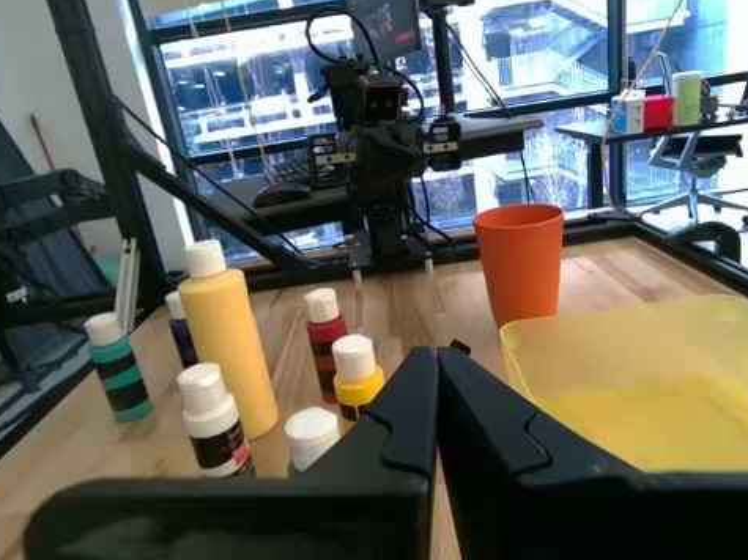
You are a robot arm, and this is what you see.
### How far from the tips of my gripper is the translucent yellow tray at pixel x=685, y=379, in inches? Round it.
The fingertips are 15 in from the translucent yellow tray at pixel x=685, y=379.

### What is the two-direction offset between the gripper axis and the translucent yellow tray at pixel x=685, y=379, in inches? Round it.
In the gripper's own frame, pointing the fingers straight at the translucent yellow tray at pixel x=685, y=379 calls for a shift of 9 in to the right and 6 in down.

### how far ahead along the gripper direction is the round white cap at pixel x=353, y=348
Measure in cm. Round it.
20 cm.

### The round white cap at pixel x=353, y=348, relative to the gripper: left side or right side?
Left for the round white cap at pixel x=353, y=348.

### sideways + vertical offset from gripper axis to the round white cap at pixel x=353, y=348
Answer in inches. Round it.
To line the gripper up with the round white cap at pixel x=353, y=348 in its own frame, it should move 1 in to the left and 4 in down.

